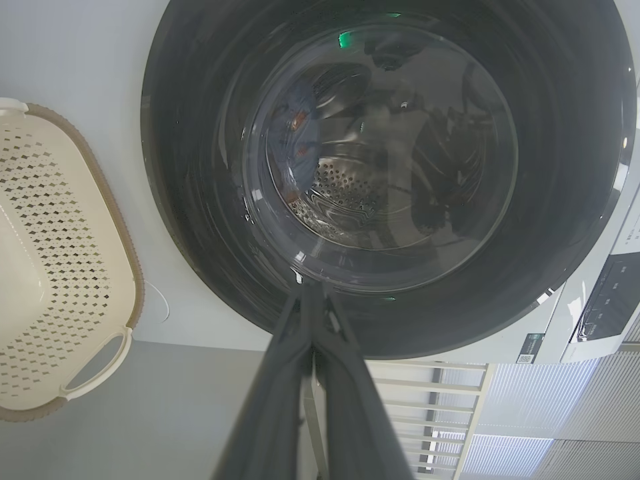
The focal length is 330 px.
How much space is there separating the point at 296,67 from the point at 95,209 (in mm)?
305

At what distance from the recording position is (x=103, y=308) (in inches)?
17.31

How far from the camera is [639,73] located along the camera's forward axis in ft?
0.81

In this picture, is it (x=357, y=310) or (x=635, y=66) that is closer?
(x=635, y=66)

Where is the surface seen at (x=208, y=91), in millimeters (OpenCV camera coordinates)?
(-105, -141, 302)

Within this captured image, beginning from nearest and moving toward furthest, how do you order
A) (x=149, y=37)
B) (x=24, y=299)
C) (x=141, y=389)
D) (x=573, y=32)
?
(x=573, y=32), (x=149, y=37), (x=24, y=299), (x=141, y=389)

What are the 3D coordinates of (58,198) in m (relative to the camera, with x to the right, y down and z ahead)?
(-0.325, -0.052, 0.396)

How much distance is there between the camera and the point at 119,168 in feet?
1.29

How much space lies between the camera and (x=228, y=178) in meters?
0.36

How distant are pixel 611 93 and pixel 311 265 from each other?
1.117ft

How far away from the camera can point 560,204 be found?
29.8cm

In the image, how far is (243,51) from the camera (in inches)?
11.07

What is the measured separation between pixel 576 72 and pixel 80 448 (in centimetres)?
76.8

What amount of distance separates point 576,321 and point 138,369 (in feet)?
2.36

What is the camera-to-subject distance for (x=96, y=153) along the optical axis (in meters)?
0.39

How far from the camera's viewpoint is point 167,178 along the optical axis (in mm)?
346

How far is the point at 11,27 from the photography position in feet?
1.06

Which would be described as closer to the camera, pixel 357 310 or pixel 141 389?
pixel 357 310

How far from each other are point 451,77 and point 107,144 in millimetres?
385

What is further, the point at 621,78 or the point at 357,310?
the point at 357,310

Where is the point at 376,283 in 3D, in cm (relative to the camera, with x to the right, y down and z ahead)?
(7.1, 5.6, 41.3)

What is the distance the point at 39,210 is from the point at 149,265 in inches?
5.91

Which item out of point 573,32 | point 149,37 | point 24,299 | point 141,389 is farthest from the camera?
point 141,389
